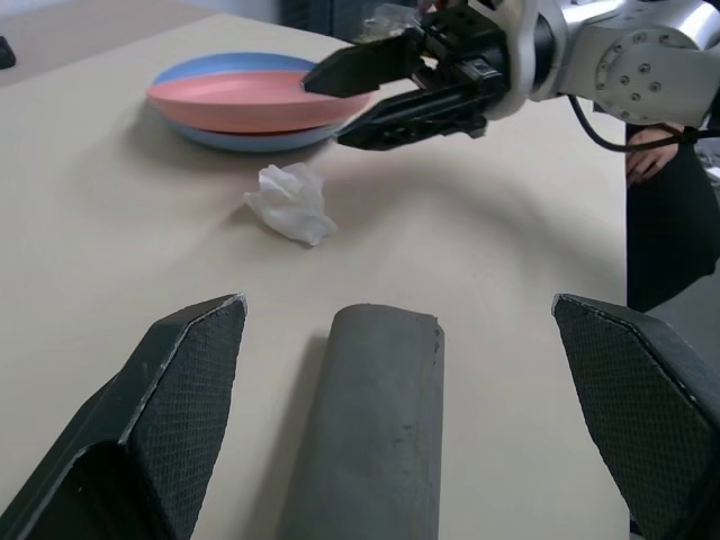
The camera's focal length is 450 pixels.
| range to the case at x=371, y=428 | 179 mm. |
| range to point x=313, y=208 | 304 mm. |
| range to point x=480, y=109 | 257 mm. |
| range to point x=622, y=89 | 263 mm. |
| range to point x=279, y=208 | 300 mm. |
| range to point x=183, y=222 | 313 mm. |
